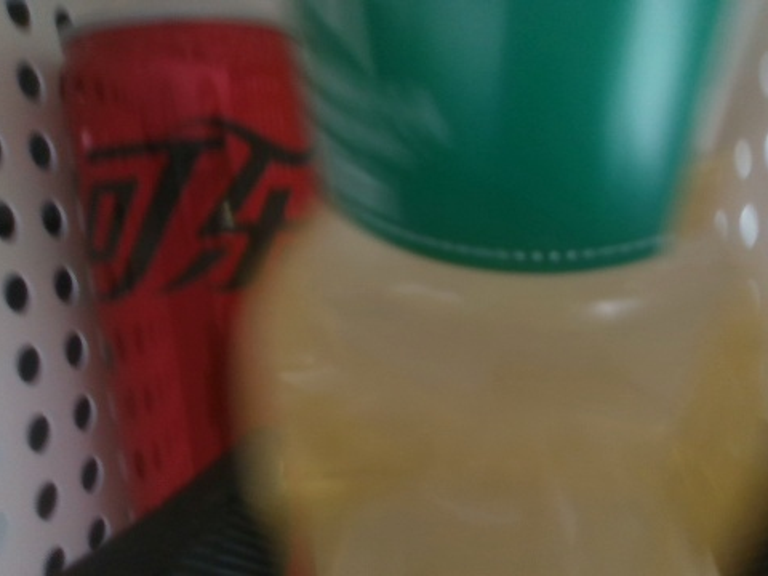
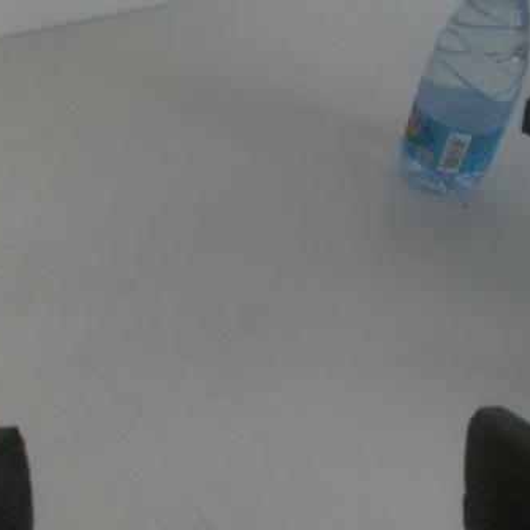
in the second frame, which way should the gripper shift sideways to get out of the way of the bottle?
left
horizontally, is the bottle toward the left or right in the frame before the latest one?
right
